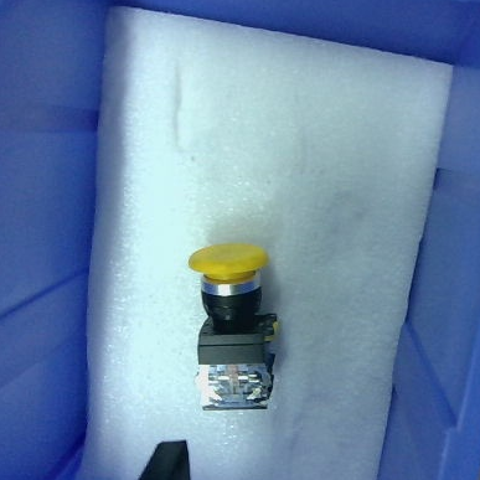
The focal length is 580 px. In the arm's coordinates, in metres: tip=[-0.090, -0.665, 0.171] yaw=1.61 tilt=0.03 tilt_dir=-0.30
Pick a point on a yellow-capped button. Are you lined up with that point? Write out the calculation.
Yellow-capped button: at (222, 261)
Going straight down, the gripper lands at: (344, 318)
Gap right in the picture ≈ -0.058 m
Gap up in the picture ≈ 0.037 m
Picture right, in the arm's axes = (cos(yaw), sin(yaw)) = (cos(1.61), sin(1.61)) = (-0.039, 0.999)
Picture up, in the arm's axes = (-sin(yaw), cos(yaw)) = (-0.999, -0.039)
Move = gap right · picture right + gap up · picture up = -0.058 · (-0.039, 0.999) + 0.037 · (-0.999, -0.039) = (-0.035, -0.059) m
New position = tip + move = (-0.090, -0.665) + (-0.035, -0.059) = (-0.125, -0.724) m
Length of the move = √((-0.035)² + (-0.059)²) = 0.069 m
Lined up (within 0.02 m)? 0.069 ≥ 0.02, so no
